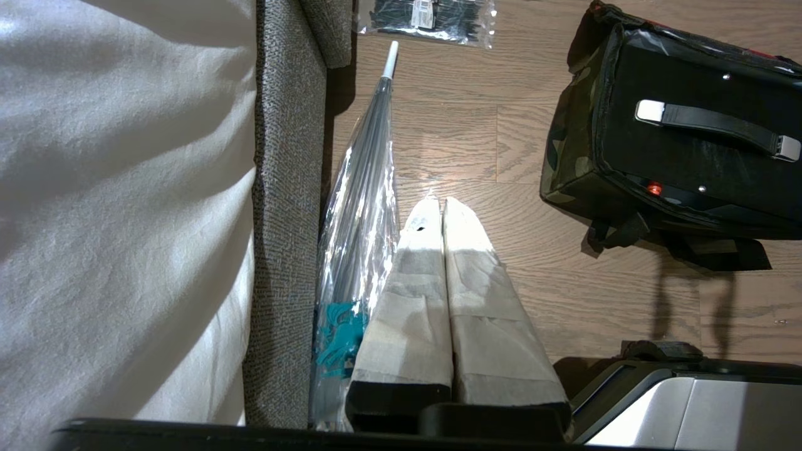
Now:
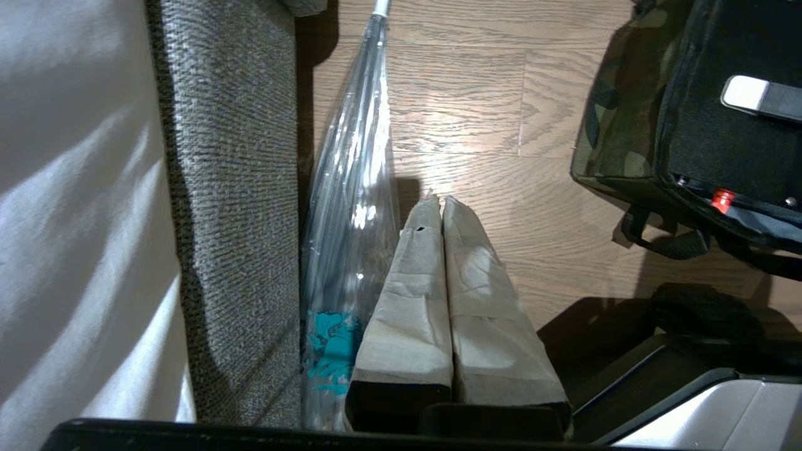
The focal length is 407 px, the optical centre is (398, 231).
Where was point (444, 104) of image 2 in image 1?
[436, 143]
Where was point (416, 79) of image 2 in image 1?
[414, 125]
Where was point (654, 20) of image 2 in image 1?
[584, 75]
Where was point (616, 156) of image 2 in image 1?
[569, 166]
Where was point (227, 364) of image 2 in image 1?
[271, 265]
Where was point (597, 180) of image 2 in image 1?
[559, 192]
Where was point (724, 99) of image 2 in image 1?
[637, 115]
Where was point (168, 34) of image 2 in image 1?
[264, 30]
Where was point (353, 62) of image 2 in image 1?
[365, 112]
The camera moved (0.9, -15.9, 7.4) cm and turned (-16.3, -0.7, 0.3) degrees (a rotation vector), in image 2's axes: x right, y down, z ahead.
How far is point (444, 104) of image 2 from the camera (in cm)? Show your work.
Match in image 1: (436, 143)
Lens distortion: small
With the camera's turn undone = (436, 143) rotated by (16.3, 0.7, -0.3) degrees = (445, 10)
Parallax in y = 10 - 104 = -94 px
Pixels from centre = 10 - 231 = -221 px
Depth = (focal length · move down - pixels from centre · move ahead) / parallax = (407 · (-15.9) - (-221) · 7.4) / (-94) = (-6471.3 - (-1635.4)) / (-94) = -4835.9 / (-94) = 51.4 cm
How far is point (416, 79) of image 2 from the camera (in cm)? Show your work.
Match in image 1: (414, 125)
Lens distortion: small
With the camera's turn undone = (414, 125) rotated by (16.3, 0.7, -0.3) degrees = (420, -13)
Parallax in y = -13 - 79 = -92 px
Pixels from centre = -13 - 231 = -244 px
Depth = (focal length · move down - pixels from centre · move ahead) / parallax = (407 · (-15.9) - (-244) · 7.4) / (-92) = (-6471.3 - (-1805.6)) / (-92) = -4665.7 / (-92) = 50.7 cm
